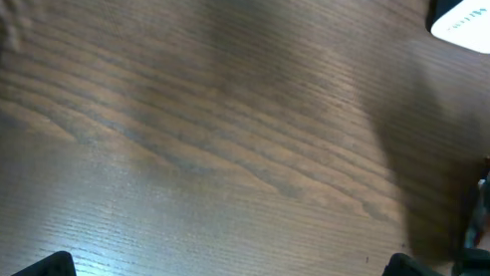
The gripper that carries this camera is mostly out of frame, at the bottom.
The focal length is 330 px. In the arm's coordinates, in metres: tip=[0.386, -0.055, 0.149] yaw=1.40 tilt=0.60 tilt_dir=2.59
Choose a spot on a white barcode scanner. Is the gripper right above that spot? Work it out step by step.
White barcode scanner: at (487, 17)
Where the gripper would land: (176, 219)
Offset right in the image ≈ 0.258 m
Offset up in the image ≈ 0.172 m
Image right, in the arm's axes = (cos(yaw), sin(yaw)) = (cos(1.40), sin(1.40)) = (0.170, 0.985)
Image up, in the arm's axes = (-sin(yaw), cos(yaw)) = (-0.985, 0.170)
Move = offset right × image right + offset up × image up = 0.258 × (0.170, 0.985) + 0.172 × (-0.985, 0.170) = (-0.126, 0.283) m
Target = tip + move = (0.386, -0.055) + (-0.126, 0.283) = (0.260, 0.228) m
Distance to move = √((-0.126)² + 0.283²) = 0.310 m
Lined up (within 0.02 m)? 0.310 ≥ 0.02, so no
